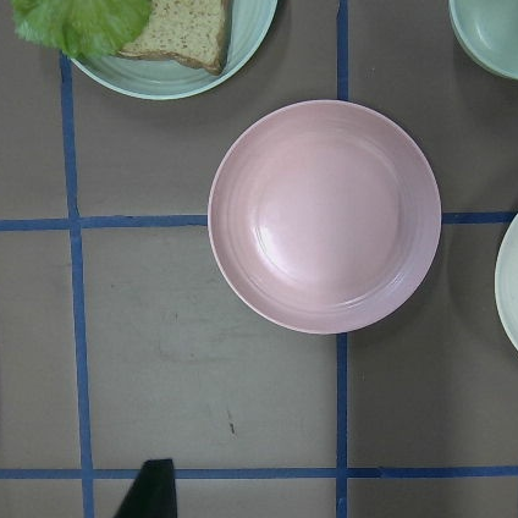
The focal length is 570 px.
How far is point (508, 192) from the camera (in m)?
0.507
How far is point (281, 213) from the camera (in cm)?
51.2
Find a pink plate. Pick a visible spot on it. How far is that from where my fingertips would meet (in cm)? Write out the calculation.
Where the fingertips would meet: at (343, 468), depth: about 16.0 cm
Pink plate: at (325, 208), depth: about 51.1 cm
Forward = object depth - fingertip depth = 51.1 - 16.0 = 35.1 cm
Right of the fingertips: about 0.9 cm
Down from the fingertips: about -10.8 cm
Distance = sqrt(forward^2 + right^2 + down^2) = sqrt(35.1^2 + 0.9^2 + (-10.8)^2) = 36.7 cm
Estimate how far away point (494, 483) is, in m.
0.538
